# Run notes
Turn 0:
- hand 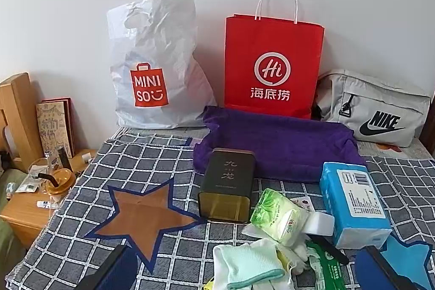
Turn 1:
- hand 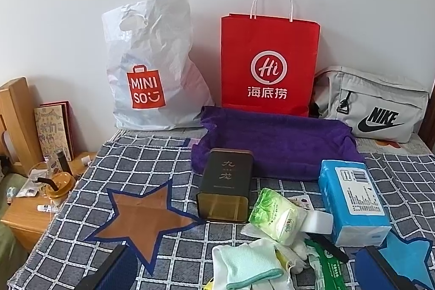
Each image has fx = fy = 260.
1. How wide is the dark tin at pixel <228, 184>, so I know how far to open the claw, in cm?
7.5
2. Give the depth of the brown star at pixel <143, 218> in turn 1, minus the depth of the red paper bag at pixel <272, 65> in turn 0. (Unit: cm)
-17.3
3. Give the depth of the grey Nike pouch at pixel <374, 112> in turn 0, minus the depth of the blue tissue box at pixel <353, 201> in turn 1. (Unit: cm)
23.0
